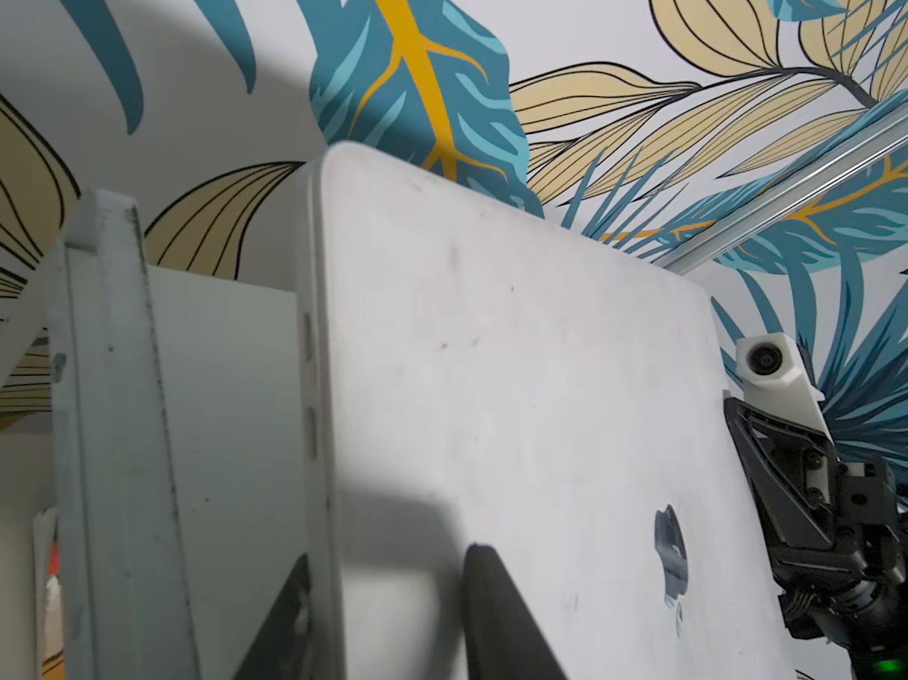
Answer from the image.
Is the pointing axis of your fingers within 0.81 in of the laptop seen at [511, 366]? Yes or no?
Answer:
No.
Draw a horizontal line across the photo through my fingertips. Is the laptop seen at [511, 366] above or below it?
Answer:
Above.
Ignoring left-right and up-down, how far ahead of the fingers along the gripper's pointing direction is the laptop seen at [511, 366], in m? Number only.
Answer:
0.044
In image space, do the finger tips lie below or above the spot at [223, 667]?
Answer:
Above.
